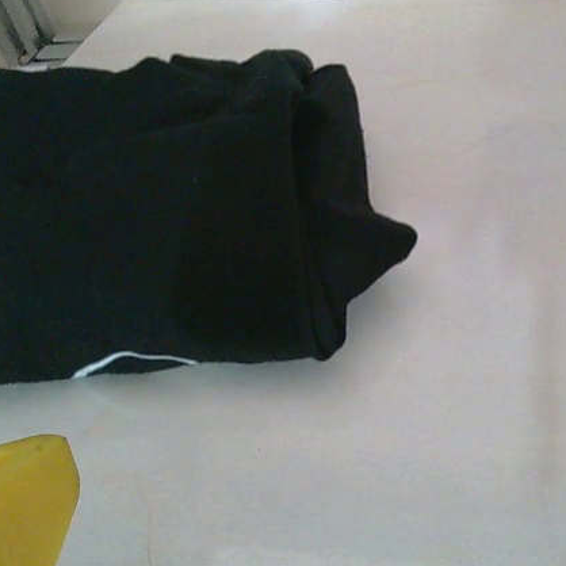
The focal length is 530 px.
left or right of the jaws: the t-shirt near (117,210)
left
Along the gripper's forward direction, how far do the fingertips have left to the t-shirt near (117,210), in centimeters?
9.0cm
